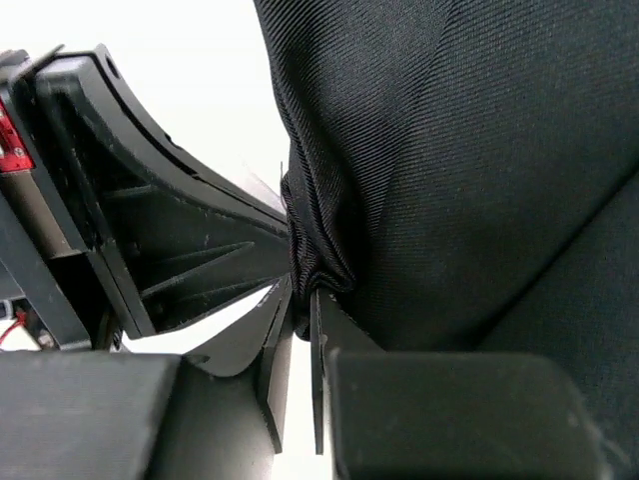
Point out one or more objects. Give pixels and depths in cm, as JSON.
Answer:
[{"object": "bunched skirt", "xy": [479, 149], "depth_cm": 11.7}]

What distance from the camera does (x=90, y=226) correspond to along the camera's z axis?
5.47 inches

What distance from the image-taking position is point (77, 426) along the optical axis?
0.101ft

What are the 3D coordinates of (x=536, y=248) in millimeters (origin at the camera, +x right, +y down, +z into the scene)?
(75, 1, 134)

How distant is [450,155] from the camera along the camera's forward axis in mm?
120

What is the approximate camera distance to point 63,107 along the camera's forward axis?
120 millimetres

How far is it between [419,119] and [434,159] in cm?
1.3

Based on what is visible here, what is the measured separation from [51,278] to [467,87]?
14.8cm

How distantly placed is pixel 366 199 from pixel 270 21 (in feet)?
0.213

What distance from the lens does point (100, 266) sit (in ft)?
0.487

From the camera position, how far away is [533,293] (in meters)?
0.141

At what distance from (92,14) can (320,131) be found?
0.585ft

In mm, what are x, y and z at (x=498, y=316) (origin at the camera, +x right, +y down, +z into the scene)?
(69, 27, 151)

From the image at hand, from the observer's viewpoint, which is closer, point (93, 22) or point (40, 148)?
point (40, 148)

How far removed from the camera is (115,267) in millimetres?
152

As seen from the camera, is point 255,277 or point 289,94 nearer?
point 289,94

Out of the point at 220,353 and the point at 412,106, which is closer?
the point at 220,353

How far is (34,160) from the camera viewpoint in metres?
0.115
